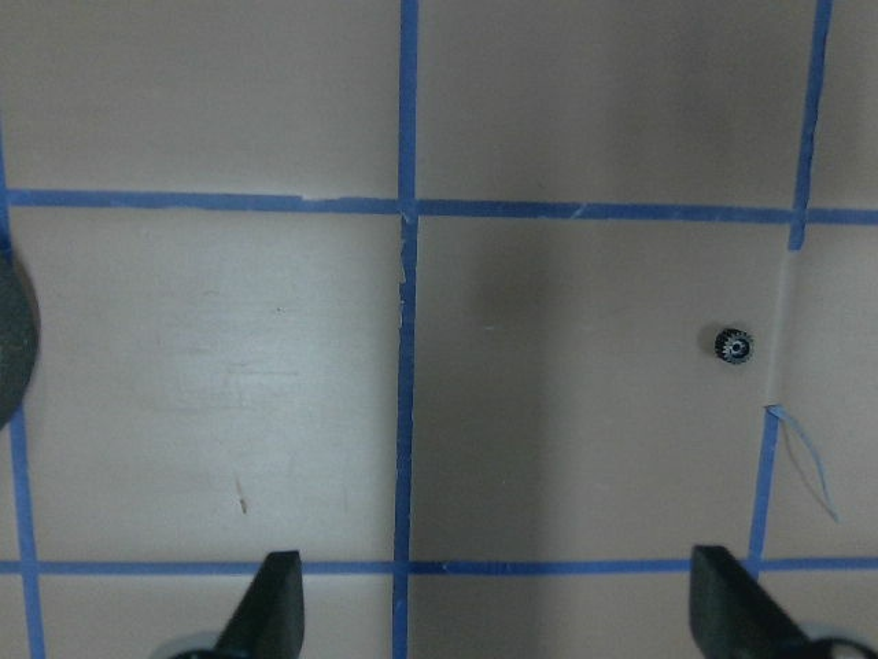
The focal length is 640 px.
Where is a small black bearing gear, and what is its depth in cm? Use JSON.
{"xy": [733, 346], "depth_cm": 40.4}
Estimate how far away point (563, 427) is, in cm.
41.3
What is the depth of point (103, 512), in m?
0.41
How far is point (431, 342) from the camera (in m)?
0.40
